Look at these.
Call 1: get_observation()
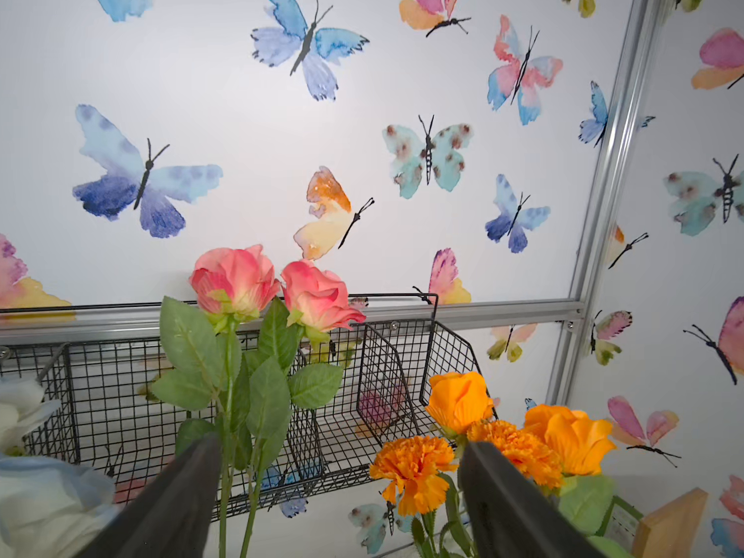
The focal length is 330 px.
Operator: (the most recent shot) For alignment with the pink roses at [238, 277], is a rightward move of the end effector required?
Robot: no
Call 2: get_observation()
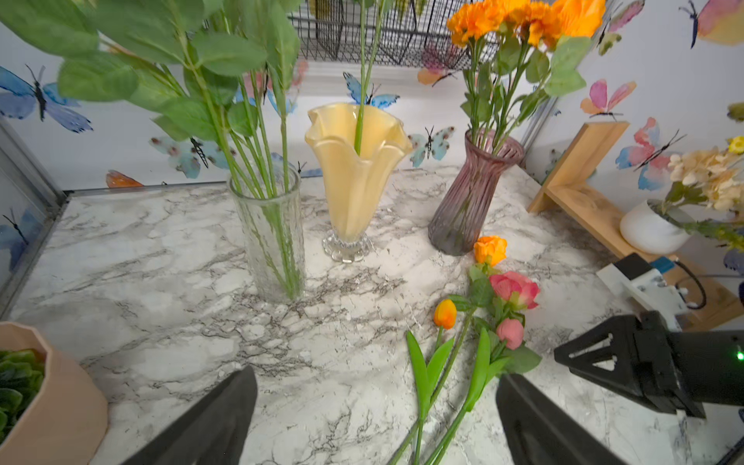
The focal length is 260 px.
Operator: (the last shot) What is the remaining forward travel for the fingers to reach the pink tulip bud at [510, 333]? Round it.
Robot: 0.22 m or so.
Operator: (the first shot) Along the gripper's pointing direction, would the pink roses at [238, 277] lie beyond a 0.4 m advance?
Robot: no
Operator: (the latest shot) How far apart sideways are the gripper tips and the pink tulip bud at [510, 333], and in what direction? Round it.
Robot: 0.20 m to the right, approximately.
